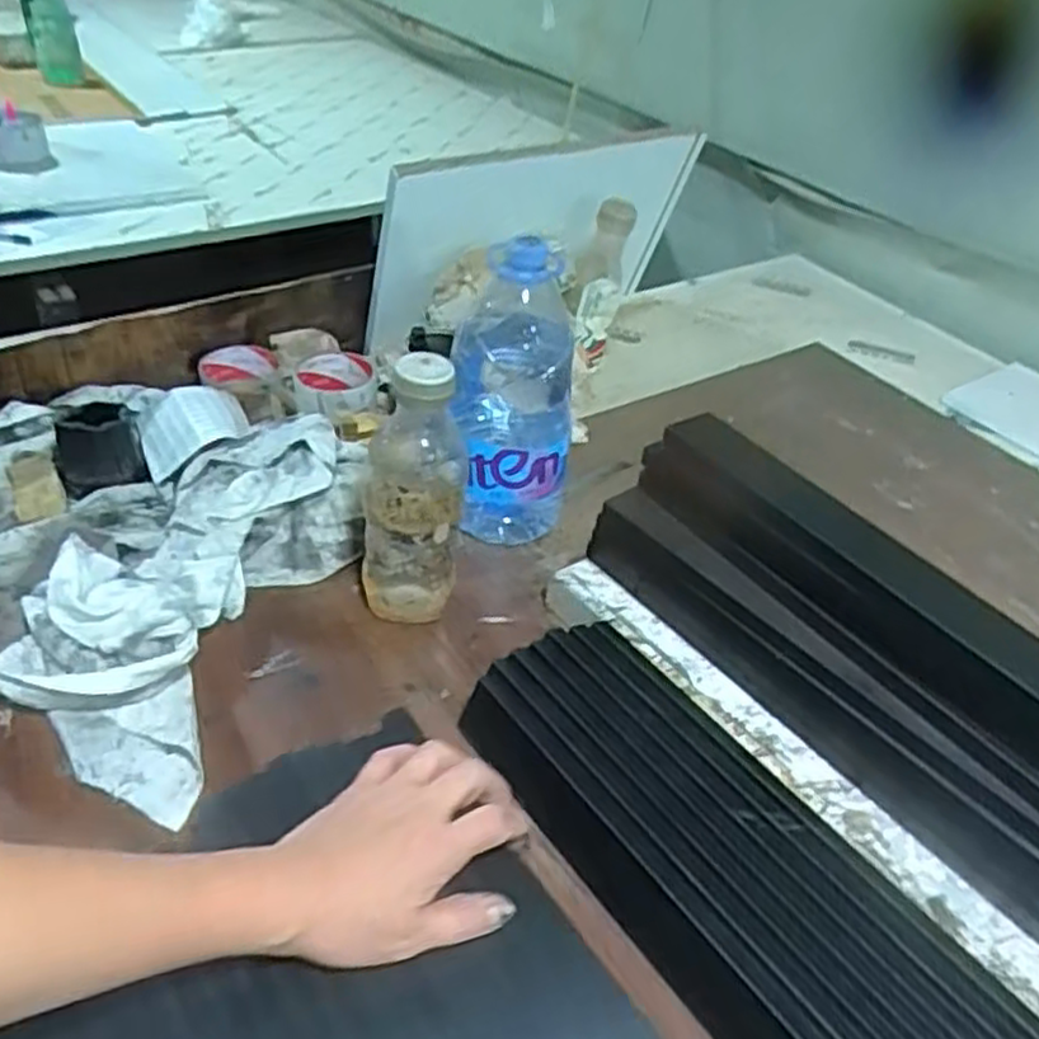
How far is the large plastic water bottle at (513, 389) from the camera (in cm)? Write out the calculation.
Endpoints: (511, 239), (511, 545)
Physical size: about 24.3 cm
Size in the image = 545 - 239 = 306 px
Focal length: about 900 px
Distance from the camera = focal length * physical size / size in the image = 900 * 24.3 / 306 = 71.5 cm
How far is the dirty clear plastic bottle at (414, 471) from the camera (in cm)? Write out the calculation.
Endpoints: (430, 353), (398, 622)
Physical size: about 19.3 cm
Size in the image = sqrt((430 - 398)^2 + (622 - 353)^2) = 271 px
Distance from the camera = focal length * physical size / size in the image = 900 * 19.3 / 271 = 64.1 cm
